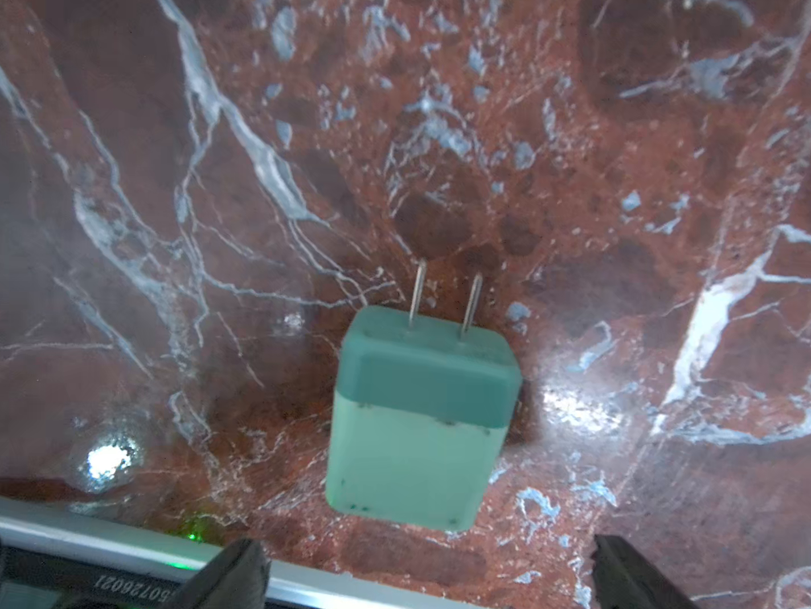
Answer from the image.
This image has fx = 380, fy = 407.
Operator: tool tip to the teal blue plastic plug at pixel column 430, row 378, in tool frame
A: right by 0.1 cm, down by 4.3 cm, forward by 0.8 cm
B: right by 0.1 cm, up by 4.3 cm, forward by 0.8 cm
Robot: B: right by 0.1 cm, up by 4.3 cm, forward by 0.8 cm
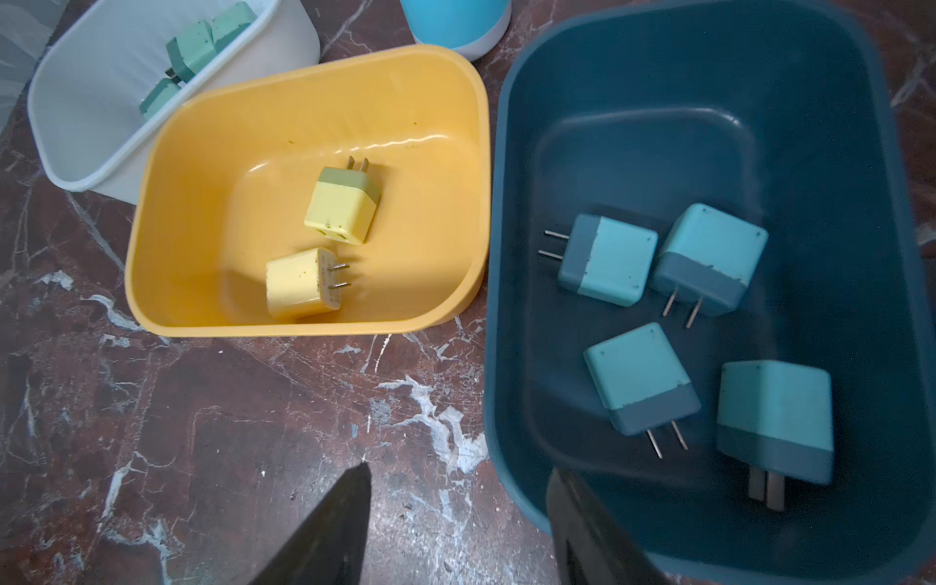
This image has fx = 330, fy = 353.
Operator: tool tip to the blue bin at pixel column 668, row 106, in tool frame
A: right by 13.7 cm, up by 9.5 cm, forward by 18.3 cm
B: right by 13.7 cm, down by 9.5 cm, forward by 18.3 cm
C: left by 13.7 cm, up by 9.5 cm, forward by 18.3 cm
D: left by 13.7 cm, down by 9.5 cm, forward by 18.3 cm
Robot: A: right by 13.7 cm, up by 9.5 cm, forward by 18.3 cm
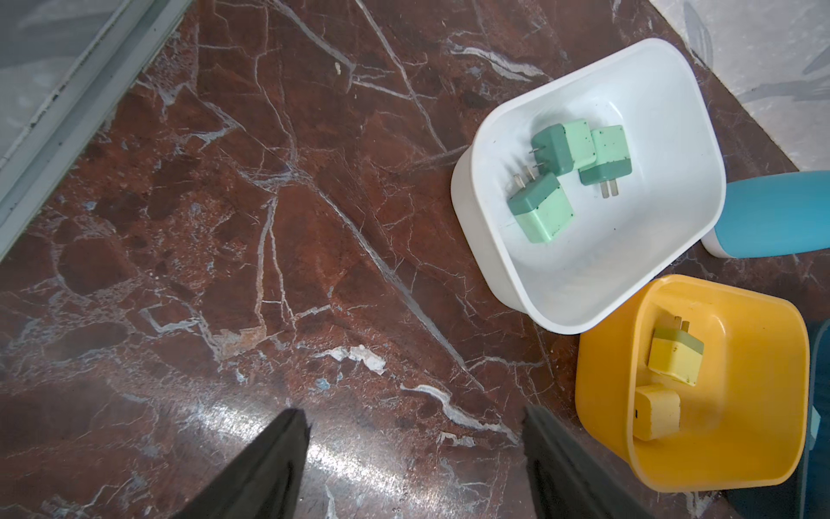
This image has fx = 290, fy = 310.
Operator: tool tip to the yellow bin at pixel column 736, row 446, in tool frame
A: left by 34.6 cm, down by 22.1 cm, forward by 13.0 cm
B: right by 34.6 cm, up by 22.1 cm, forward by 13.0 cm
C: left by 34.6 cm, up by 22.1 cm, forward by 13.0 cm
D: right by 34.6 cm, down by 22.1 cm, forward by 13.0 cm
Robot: D: right by 34.6 cm, down by 22.1 cm, forward by 13.0 cm
